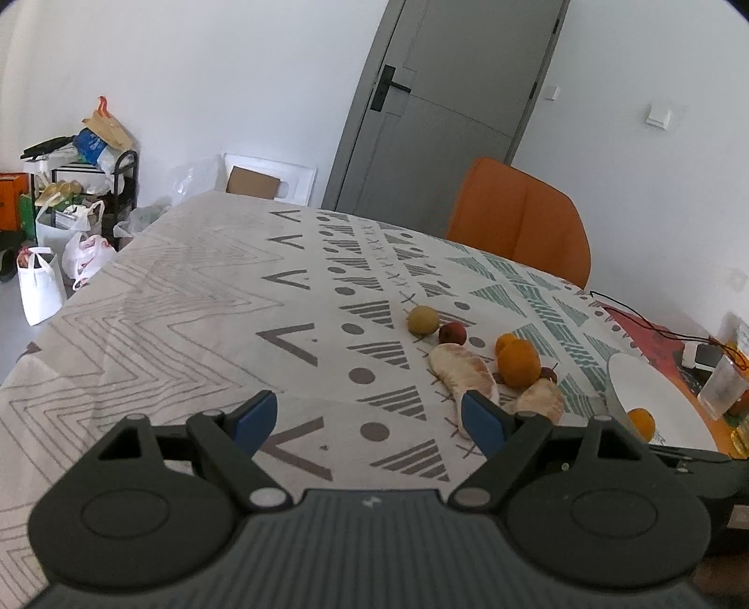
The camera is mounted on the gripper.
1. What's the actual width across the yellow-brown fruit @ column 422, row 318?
1.1 inches.
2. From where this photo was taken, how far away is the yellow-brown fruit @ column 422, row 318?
11.7 inches.
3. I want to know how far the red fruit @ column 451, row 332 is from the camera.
11.6 inches.
